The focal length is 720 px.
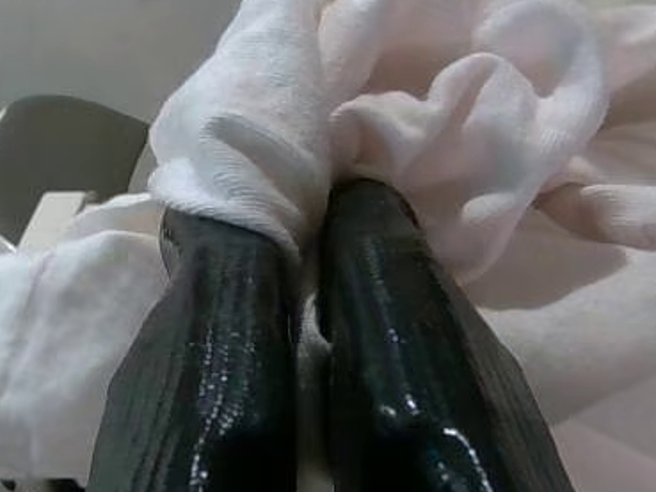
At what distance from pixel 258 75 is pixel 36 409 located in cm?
6.0

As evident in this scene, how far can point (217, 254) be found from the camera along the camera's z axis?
0.234 ft

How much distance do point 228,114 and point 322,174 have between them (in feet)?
0.04

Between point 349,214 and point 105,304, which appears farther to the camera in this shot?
point 105,304

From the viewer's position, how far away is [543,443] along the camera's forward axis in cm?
6.5

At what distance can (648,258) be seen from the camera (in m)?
0.11

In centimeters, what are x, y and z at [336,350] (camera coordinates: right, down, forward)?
(0.1, 1.0, 7.2)

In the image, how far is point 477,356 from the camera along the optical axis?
2.62 inches

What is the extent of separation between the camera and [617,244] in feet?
0.38

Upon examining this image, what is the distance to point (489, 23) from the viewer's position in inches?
4.30

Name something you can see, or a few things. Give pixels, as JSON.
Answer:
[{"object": "white cloth", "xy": [425, 77]}]

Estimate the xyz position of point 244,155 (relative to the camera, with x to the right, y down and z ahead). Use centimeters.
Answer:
(-1.0, -1.0, 8.1)

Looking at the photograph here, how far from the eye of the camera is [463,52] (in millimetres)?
111

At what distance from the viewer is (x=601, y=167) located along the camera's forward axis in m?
0.13

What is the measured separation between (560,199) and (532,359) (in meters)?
0.03

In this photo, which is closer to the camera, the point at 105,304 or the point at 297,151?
the point at 297,151

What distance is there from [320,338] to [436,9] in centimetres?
5.6
